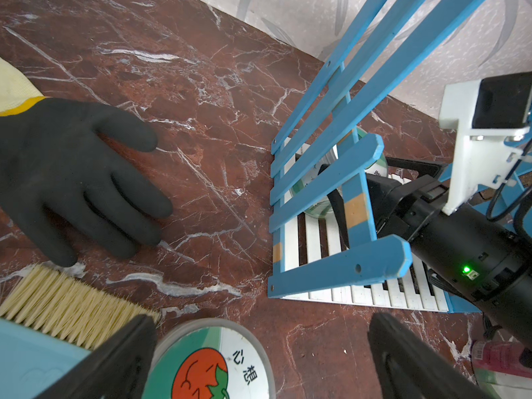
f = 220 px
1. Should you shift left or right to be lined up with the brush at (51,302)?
left
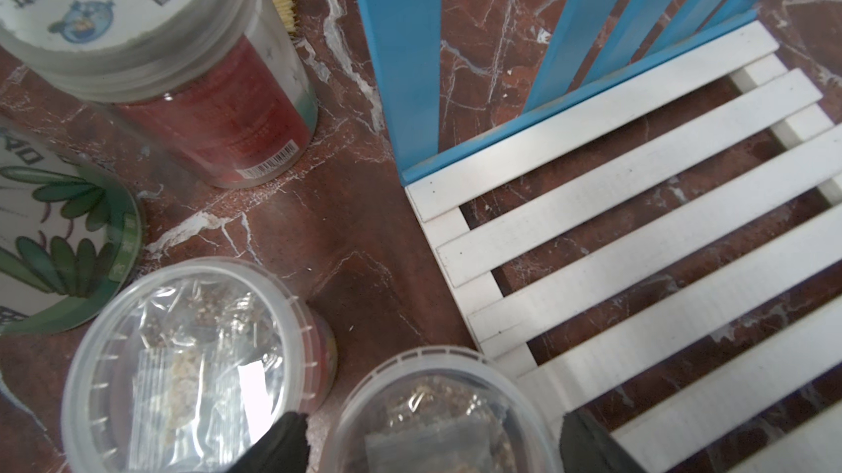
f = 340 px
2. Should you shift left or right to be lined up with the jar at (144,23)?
left
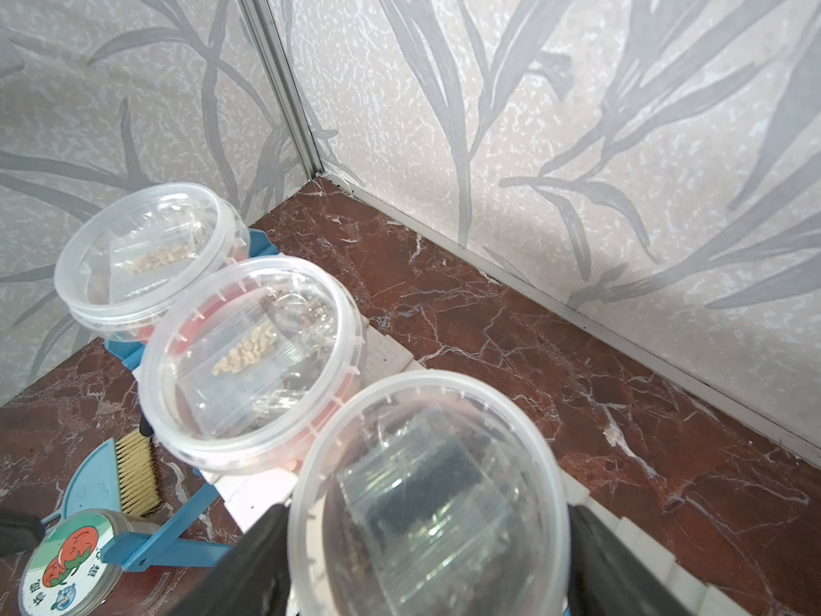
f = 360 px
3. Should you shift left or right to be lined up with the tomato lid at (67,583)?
left
